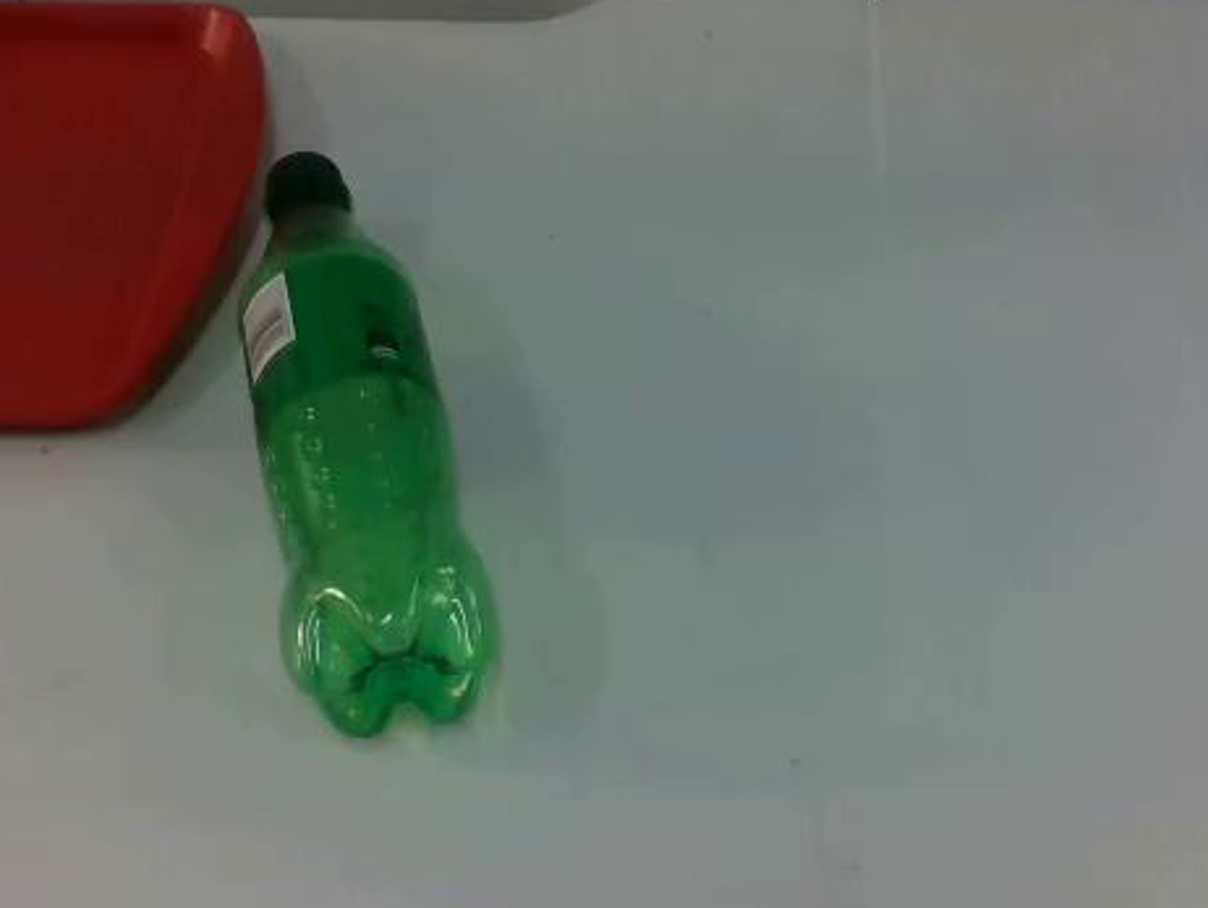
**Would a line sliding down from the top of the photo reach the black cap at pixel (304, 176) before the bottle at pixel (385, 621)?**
yes

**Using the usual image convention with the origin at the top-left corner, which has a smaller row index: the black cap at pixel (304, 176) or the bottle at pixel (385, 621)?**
the black cap

